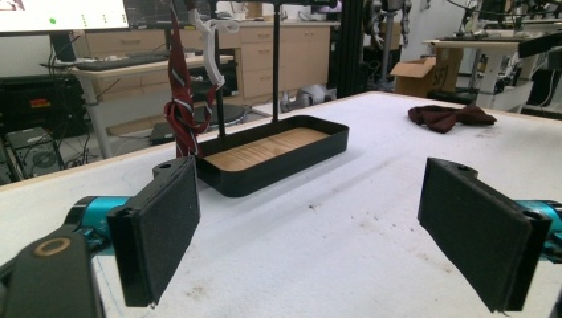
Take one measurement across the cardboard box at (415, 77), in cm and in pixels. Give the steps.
Real size ≈ 25.7 cm
Edge pixels: (395, 77), (432, 77)
Size in the image = 432 - 395 = 37 px
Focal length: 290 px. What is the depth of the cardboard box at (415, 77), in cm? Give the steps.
Distance from the camera = focal length × real size / size in the image = 290 × 25.7 / 37 = 201.4 cm
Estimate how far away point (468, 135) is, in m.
0.448
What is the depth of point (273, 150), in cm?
38.2
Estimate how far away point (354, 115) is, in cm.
55.0
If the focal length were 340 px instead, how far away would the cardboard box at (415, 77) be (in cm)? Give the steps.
Distance from the camera = focal length × real size / size in the image = 340 × 25.7 / 37 = 236.2 cm
